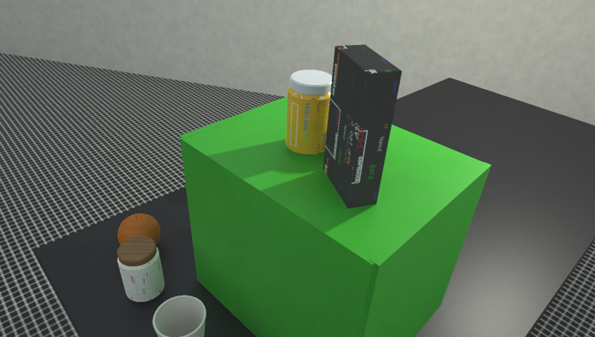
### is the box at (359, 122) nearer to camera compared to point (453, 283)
yep

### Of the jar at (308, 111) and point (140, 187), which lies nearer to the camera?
the jar at (308, 111)

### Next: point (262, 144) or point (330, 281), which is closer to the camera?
point (330, 281)

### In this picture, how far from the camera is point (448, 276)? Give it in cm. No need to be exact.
73 centimeters

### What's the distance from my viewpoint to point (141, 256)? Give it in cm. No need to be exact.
71 centimeters

